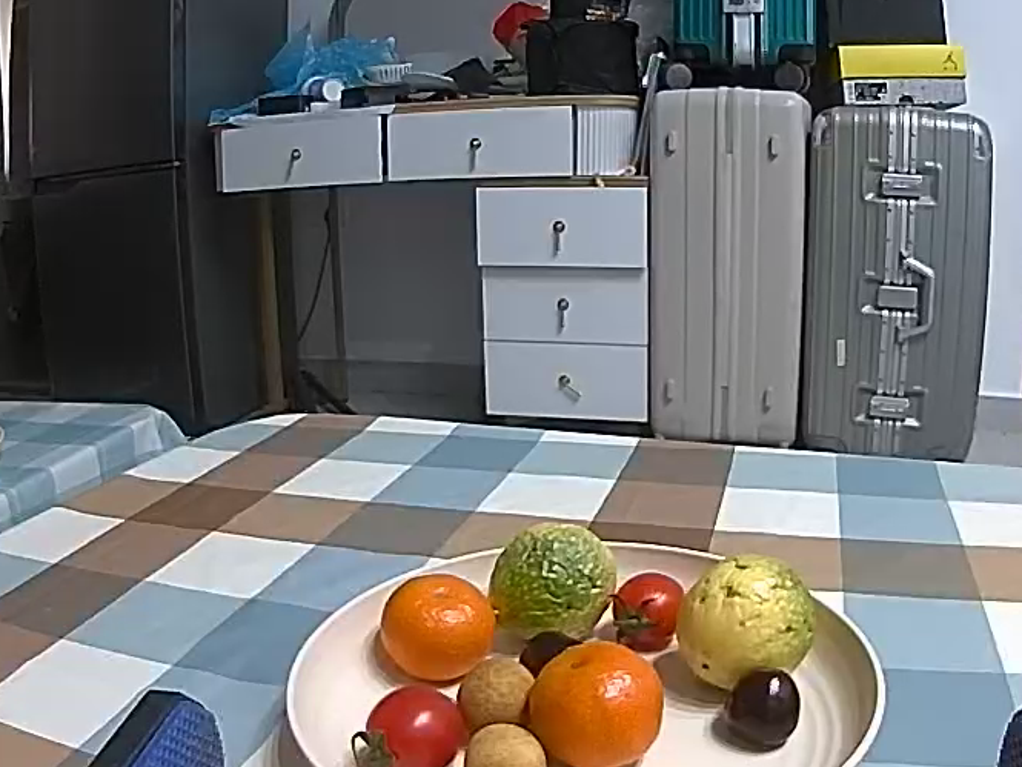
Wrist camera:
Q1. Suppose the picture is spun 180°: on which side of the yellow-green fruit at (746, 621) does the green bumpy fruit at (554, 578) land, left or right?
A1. right

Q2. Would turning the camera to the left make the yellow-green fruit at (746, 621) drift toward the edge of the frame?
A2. yes

